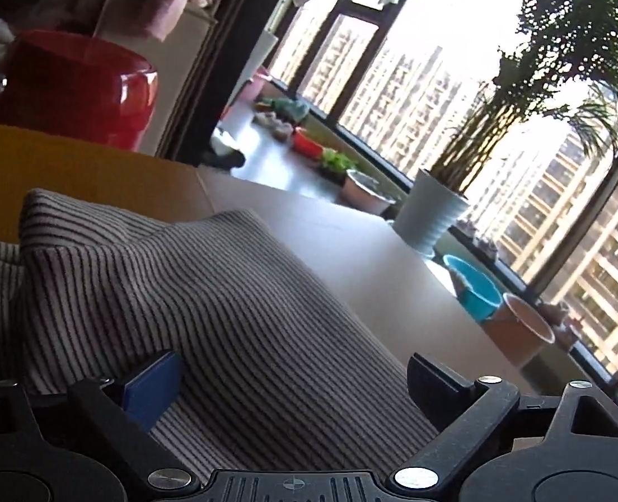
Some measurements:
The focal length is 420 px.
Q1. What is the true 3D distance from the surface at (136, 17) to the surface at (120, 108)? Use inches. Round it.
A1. 12 inches

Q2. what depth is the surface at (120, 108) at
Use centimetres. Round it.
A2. 50 centimetres

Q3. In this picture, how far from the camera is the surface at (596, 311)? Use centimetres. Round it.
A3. 169 centimetres

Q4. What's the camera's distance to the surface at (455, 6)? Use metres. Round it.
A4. 2.36 metres

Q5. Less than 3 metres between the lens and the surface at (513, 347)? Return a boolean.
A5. true

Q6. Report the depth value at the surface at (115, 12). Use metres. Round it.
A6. 0.65 metres

